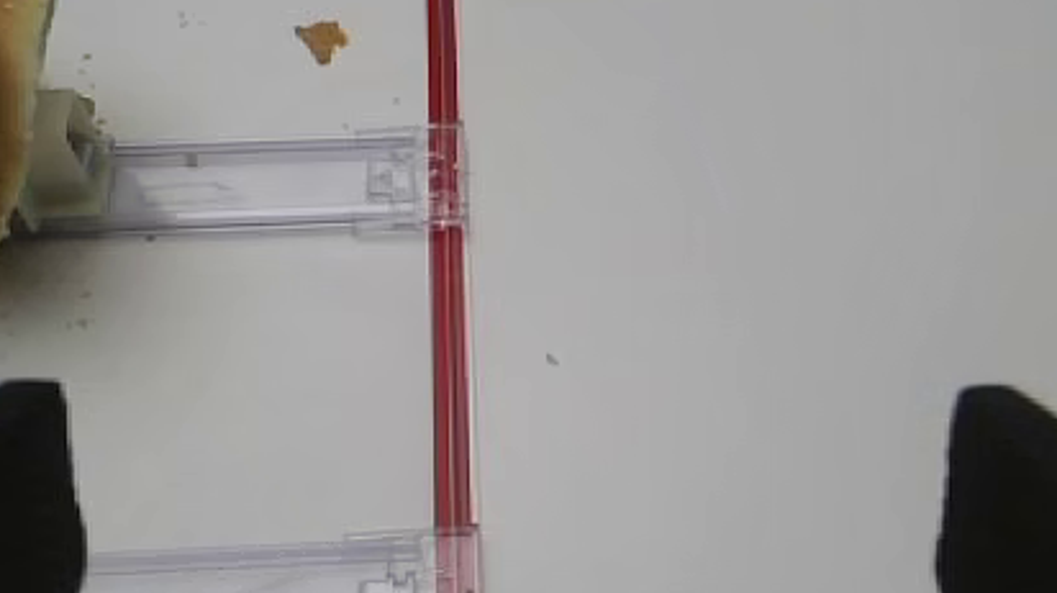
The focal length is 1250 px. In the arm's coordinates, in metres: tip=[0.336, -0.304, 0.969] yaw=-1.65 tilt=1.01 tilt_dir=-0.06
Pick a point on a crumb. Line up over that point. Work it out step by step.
Crumb: pixel (316, 37)
Where the gripper would land: below the picture
Error right in the picture ≈ -0.074 m
Error up in the picture ≈ 0.248 m
Picture right, in the arm's axes = (cos(yaw), sin(yaw)) = (cos(-1.65), sin(-1.65)) = (-0.079, -0.997)
Picture up, in the arm's axes = (-sin(yaw), cos(yaw)) = (0.997, -0.079)
Move = error right · picture right + error up · picture up = -0.074 · (-0.079, -0.997) + 0.248 · (0.997, -0.079) = (0.253, 0.054) m
Target = tip + move = (0.336, -0.304) + (0.253, 0.054) = (0.589, -0.250) m
Length of the move = √(0.253² + 0.054²) = 0.259 m
Lined up before moving (within 0.02 m)? 0.259 ≥ 0.02, so no
